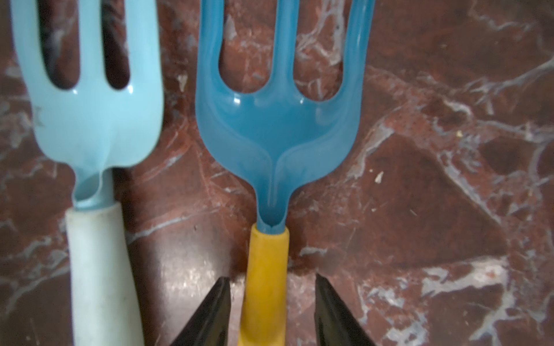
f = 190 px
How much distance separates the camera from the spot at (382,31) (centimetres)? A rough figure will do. Around 9cm.
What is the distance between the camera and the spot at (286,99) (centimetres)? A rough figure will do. I'd estimate 9cm.
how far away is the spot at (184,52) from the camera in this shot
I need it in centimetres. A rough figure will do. It's roughly 8cm from the lens.
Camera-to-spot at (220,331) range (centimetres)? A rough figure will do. 8cm.
